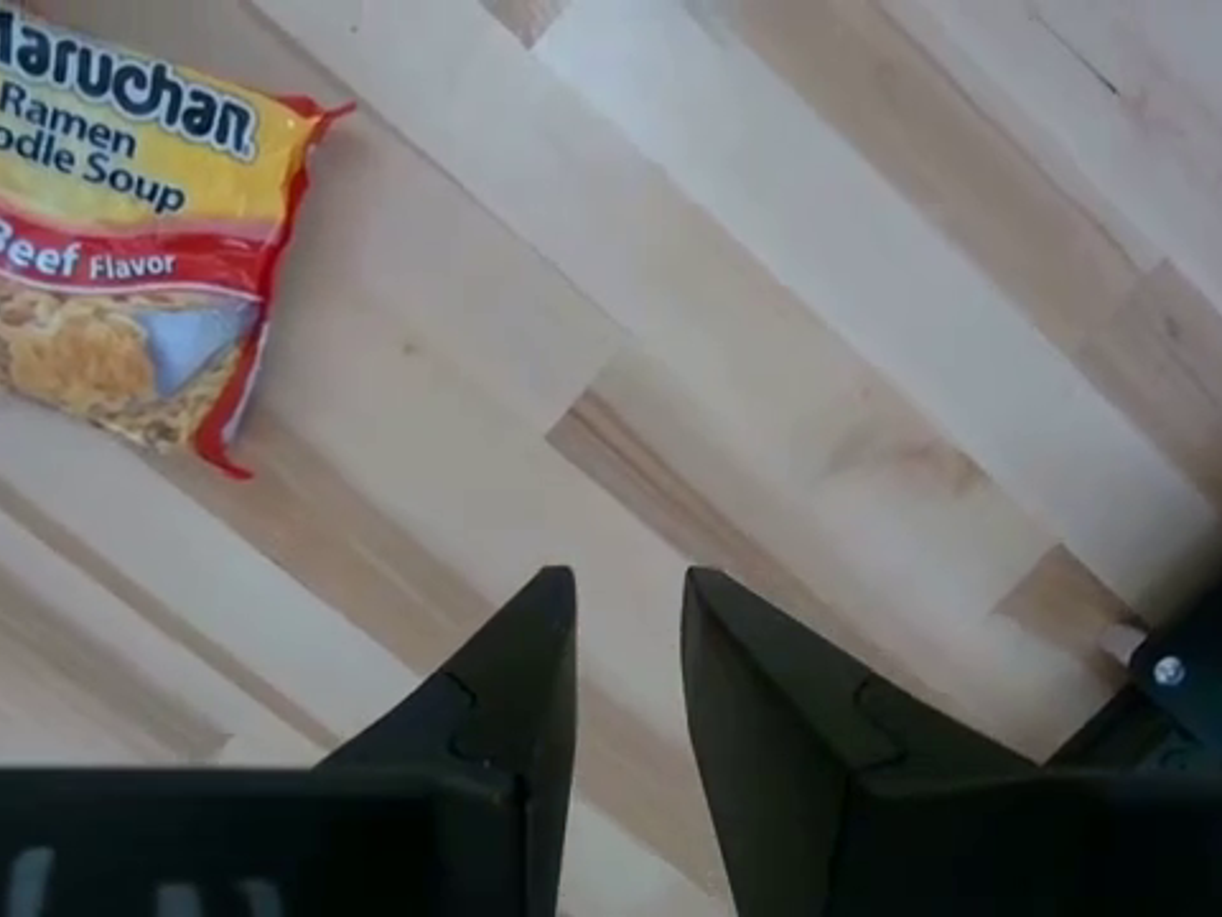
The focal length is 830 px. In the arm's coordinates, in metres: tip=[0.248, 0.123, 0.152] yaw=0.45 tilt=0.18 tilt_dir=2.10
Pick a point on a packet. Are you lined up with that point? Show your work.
Packet: pixel (62, 182)
Where the gripper would land: (595, 430)
Offset right in the picture ≈ -0.146 m
Offset up in the picture ≈ 0.072 m
Picture right, in the arm's axes = (cos(yaw), sin(yaw)) = (cos(0.45), sin(0.45)) = (0.900, 0.435)
Picture up, in the arm's axes = (-sin(yaw), cos(yaw)) = (-0.435, 0.900)
Move = offset right · picture right + offset up · picture up = -0.146 · (0.900, 0.435) + 0.072 · (-0.435, 0.900) = (-0.163, 0.001) m
New position = tip + move = (0.248, 0.123) + (-0.163, 0.001) = (0.085, 0.124) m
Length of the move = √((-0.163)² + 0.001²) = 0.163 m
Lined up (within 0.02 m)? 0.163 ≥ 0.02, so no
